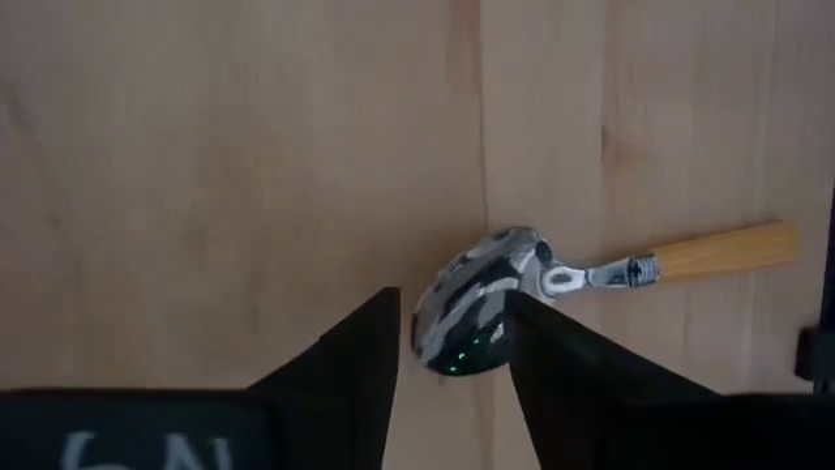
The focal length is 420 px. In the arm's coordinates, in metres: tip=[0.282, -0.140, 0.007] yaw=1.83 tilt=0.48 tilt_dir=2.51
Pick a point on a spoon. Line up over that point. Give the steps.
Spoon: at (459, 338)
Where the gripper would land: (459, 312)
Offset right in the image ~ -0.003 m
Offset up in the image ~ -0.006 m
Image right, in the arm's axes = (cos(yaw), sin(yaw)) = (cos(1.83), sin(1.83)) = (-0.256, 0.967)
Image up, in the arm's axes = (-sin(yaw), cos(yaw)) = (-0.967, -0.256)
Move = offset right * image right + offset up * image up = -0.003 * (-0.256, 0.967) + (-0.006) * (-0.967, -0.256) = (0.007, -0.001) m
Target = tip + move = (0.282, -0.140) + (0.007, -0.001) = (0.289, -0.141) m
Distance to move = sqrt(0.007**2 + (-0.001)**2) = 0.007 m
Lined up before moving (within 0.02 m)? 0.007 < 0.02, so yes
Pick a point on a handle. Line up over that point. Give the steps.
Handle: at (763, 246)
Where the gripper would land: (459, 312)
Offset right in the image ~ 0.145 m
Offset up in the image ~ 0.013 m
Image right, in the arm's axes = (cos(yaw), sin(yaw)) = (cos(1.83), sin(1.83)) = (-0.256, 0.967)
Image up, in the arm's axes = (-sin(yaw), cos(yaw)) = (-0.967, -0.256)
Move = offset right * image right + offset up * image up = 0.145 * (-0.256, 0.967) + 0.013 * (-0.967, -0.256) = (-0.050, 0.137) m
Target = tip + move = (0.282, -0.140) + (-0.050, 0.137) = (0.232, -0.003) m
Distance to move = sqrt((-0.050)**2 + 0.137**2) = 0.146 m
Lined up before moving (within 0.02 m)? 0.146 >= 0.02, so no
